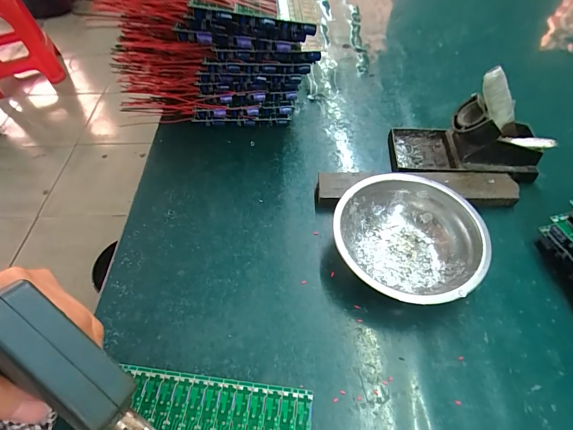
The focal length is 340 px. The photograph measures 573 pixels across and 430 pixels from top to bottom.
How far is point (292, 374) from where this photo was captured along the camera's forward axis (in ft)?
0.851

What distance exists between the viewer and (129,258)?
32.0 centimetres

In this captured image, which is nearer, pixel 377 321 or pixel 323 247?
pixel 377 321

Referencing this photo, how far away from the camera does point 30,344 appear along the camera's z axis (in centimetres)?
15.3

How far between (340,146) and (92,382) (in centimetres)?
33.8

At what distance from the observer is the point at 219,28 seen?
1.082 feet

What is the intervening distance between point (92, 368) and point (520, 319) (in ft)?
1.028

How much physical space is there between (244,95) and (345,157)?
0.141 meters

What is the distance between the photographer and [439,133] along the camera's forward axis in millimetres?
402

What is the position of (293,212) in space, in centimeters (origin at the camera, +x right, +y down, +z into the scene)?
(0.7, -0.2, 34.9)

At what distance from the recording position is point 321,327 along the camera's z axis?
0.921 ft

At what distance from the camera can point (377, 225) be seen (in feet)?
1.111

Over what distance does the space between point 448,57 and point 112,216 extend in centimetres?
111.2

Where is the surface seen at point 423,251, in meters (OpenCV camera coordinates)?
(0.131, 0.034, 0.321)

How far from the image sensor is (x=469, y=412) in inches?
9.56

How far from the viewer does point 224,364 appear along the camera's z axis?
263 mm

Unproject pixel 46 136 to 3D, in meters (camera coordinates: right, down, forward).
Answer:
(-1.031, -0.336, 1.452)

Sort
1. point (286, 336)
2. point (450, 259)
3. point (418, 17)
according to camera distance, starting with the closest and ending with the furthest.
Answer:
point (286, 336) < point (450, 259) < point (418, 17)

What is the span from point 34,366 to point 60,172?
1443 millimetres

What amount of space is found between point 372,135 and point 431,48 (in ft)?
0.811

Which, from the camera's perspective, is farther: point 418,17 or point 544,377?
point 418,17

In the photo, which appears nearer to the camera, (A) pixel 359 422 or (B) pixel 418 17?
(A) pixel 359 422

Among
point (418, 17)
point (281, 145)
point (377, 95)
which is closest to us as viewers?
point (281, 145)
